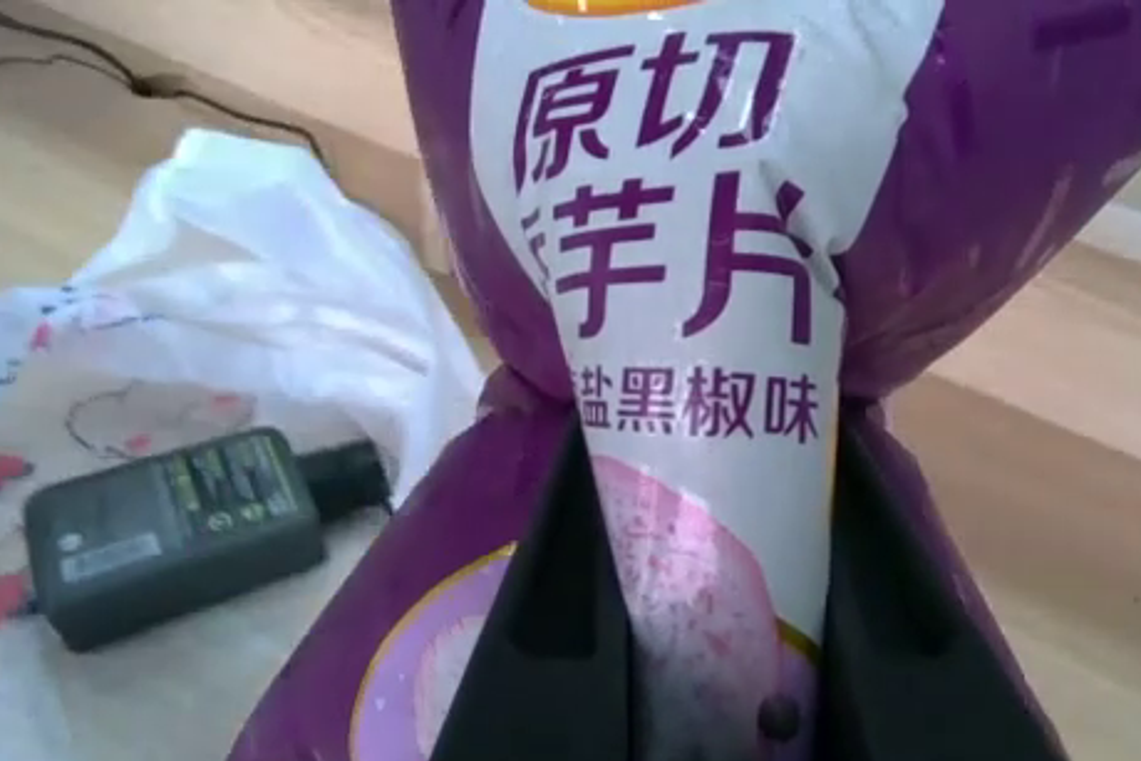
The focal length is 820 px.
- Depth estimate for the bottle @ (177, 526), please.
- 0.314 meters
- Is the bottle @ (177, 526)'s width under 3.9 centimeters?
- Nope
